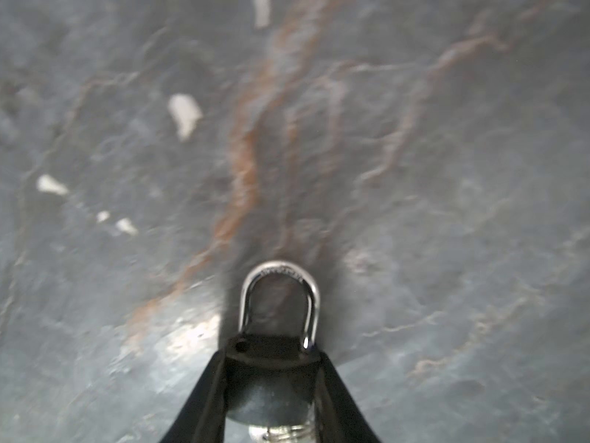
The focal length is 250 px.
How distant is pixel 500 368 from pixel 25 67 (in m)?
0.184

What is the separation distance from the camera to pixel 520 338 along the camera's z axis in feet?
0.334

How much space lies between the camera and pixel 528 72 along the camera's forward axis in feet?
0.238

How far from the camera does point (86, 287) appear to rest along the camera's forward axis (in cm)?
8.1

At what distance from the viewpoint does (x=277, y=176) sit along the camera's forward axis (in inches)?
2.95

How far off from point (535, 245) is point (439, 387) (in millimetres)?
62

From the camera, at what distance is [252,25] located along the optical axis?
0.062m

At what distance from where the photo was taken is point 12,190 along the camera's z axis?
6.9 centimetres

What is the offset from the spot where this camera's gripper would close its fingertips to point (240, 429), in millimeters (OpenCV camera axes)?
(-13, 34, 12)

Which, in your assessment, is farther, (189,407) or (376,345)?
(376,345)

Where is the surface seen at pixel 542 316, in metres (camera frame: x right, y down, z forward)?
(0.088, 0.032, 0.099)

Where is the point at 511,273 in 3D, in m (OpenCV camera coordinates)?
(0.072, 0.016, 0.092)

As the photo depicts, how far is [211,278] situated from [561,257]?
0.383ft

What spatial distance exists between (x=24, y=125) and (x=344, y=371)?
13.2 cm

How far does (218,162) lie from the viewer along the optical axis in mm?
72

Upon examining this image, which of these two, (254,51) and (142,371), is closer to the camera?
(254,51)

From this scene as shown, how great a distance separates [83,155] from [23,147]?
18mm

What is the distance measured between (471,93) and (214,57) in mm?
70

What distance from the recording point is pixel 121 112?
2.57 inches

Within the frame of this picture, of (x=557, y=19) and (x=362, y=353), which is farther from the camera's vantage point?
(x=362, y=353)

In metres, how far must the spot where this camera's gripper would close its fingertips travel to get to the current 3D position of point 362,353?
0.037

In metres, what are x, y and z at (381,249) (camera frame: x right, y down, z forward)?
(0.028, 0.009, 0.086)

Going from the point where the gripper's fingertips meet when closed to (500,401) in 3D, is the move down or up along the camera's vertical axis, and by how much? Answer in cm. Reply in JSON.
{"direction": "down", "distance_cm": 1.9}

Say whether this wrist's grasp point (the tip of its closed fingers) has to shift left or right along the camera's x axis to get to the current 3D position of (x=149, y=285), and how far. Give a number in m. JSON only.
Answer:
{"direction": "left", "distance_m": 0.040}

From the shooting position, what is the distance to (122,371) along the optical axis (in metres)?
0.094
